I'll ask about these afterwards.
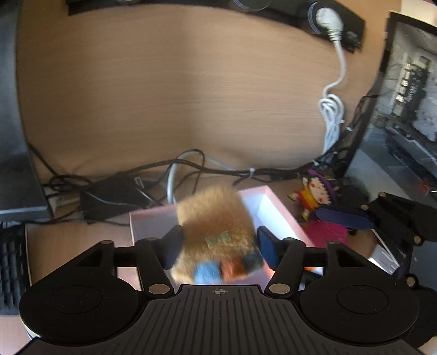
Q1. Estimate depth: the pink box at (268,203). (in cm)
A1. 29.0 cm.

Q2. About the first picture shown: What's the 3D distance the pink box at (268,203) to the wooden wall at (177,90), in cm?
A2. 20.8 cm.

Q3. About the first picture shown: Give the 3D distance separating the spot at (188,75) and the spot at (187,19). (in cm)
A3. 8.5 cm.

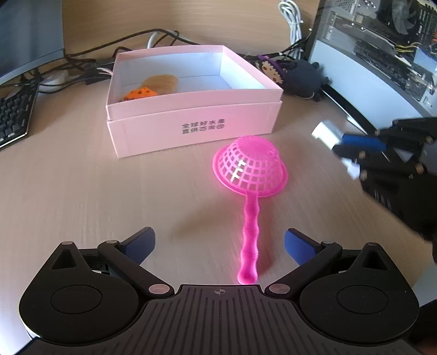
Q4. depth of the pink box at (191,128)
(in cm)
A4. 20.7 cm.

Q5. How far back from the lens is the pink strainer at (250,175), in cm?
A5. 19.2 cm.

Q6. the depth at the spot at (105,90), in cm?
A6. 29.5 cm.

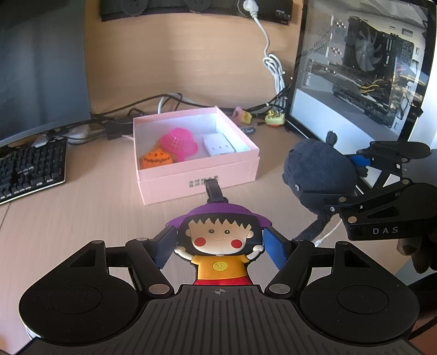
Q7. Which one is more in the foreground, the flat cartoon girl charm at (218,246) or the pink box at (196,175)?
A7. The flat cartoon girl charm.

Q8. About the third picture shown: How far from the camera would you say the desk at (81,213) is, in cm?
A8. 27.1 cm.

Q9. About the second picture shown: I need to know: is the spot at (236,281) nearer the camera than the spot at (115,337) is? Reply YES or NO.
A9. NO.

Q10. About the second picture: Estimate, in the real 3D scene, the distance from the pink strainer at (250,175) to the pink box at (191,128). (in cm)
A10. 7.6 cm.

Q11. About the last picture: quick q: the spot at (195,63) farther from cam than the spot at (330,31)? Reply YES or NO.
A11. YES.

